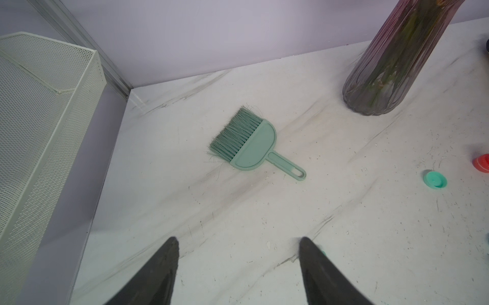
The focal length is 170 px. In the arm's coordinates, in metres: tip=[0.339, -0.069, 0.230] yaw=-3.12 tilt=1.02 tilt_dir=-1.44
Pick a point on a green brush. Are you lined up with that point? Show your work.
Green brush: at (248, 148)
Spot straight below the gripper: (263, 255)
Error right in the image ≈ -0.018 m
Error up in the image ≈ 0.180 m
Image right, in the arm's axes = (cos(yaw), sin(yaw)) = (cos(-3.12), sin(-3.12)) = (-1.000, -0.022)
Image up, in the arm's axes = (-sin(yaw), cos(yaw)) = (0.022, -1.000)
Move = error right × image right + error up × image up = -0.018 × (-1.000, -0.022) + 0.180 × (0.022, -1.000) = (0.022, -0.180) m
Target = tip + move = (0.339, -0.069) + (0.022, -0.180) = (0.361, -0.249) m
Length of the move = √(0.022² + (-0.180)²) = 0.181 m
Lined up (within 0.02 m)? 0.181 ≥ 0.02, so no
